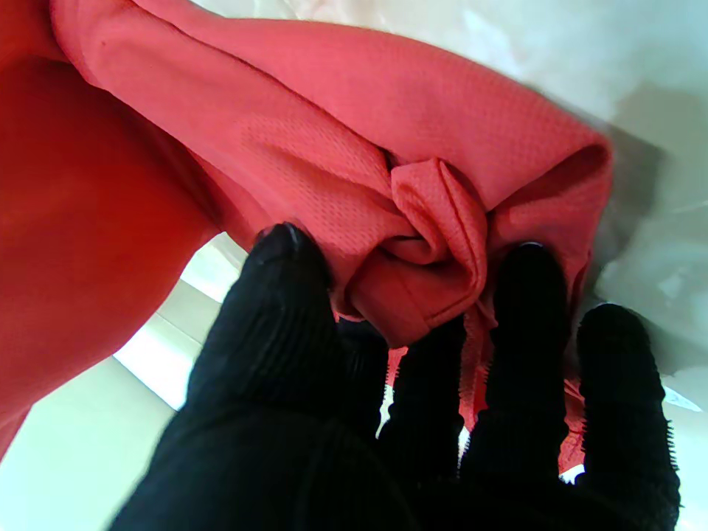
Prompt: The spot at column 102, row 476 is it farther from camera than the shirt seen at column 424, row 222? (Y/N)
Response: Y

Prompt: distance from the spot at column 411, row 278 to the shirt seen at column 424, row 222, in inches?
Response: The estimated distance from the shirt seen at column 424, row 222 to the spot at column 411, row 278 is 0.6 in.

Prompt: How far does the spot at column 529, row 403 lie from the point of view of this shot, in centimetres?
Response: Measured from the camera, the spot at column 529, row 403 is 9.9 cm away.

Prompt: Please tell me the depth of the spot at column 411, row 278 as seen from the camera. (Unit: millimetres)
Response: In this image, the depth of the spot at column 411, row 278 is roughly 108 mm.

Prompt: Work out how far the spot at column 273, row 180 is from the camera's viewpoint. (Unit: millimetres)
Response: The distance between the lens and the spot at column 273, row 180 is 112 mm.

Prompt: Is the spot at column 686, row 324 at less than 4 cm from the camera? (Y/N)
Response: N

